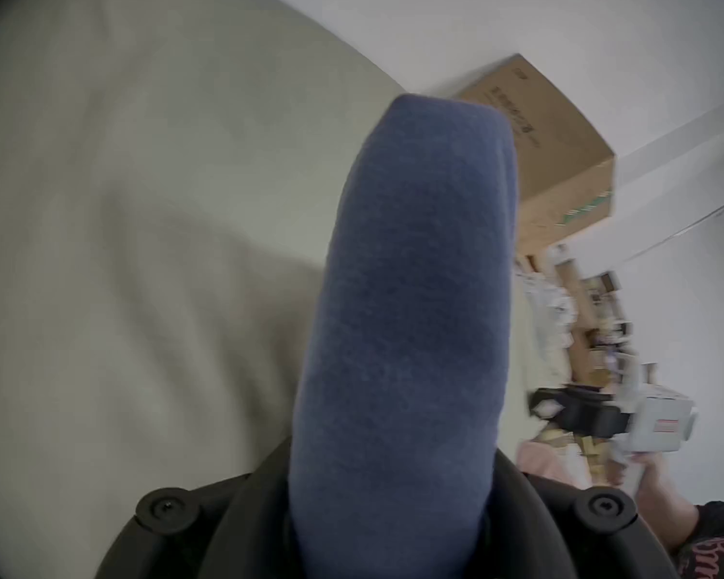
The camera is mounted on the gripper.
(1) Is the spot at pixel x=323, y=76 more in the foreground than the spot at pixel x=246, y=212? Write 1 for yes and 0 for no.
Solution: 0
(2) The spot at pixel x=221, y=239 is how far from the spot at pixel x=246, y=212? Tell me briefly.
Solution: My estimate is 1.3 inches.
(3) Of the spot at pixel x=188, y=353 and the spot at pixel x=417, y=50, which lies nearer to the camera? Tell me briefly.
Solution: The spot at pixel x=188, y=353, I think.
